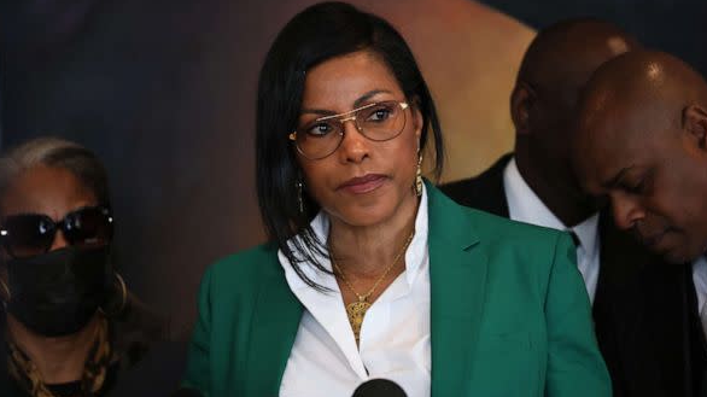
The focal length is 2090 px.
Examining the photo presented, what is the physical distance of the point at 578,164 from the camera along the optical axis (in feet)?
21.0

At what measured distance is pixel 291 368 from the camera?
17.7 feet

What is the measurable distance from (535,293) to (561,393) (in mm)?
284

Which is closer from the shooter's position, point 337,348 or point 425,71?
point 337,348

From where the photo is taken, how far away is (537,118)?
7953 millimetres

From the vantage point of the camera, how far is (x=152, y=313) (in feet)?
26.0

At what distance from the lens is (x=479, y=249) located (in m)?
5.49

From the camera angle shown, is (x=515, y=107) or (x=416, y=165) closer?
(x=416, y=165)

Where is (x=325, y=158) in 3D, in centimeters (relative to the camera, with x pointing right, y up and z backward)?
(-7, 10, -545)

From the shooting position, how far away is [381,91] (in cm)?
545

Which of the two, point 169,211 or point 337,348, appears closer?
point 337,348

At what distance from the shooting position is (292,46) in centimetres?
546

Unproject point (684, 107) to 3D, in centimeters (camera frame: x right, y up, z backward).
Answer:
(95, 26, -599)

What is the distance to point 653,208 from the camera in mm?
6039

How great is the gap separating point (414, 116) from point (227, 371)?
0.87 metres

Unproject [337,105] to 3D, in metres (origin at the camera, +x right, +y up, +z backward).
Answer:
(-0.04, 0.24, -5.38)

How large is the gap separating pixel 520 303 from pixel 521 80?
3040 mm

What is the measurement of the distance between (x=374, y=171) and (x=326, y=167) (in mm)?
159

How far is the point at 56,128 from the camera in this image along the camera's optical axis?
782 cm

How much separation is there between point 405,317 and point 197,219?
2935 millimetres

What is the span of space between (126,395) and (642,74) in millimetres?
2055
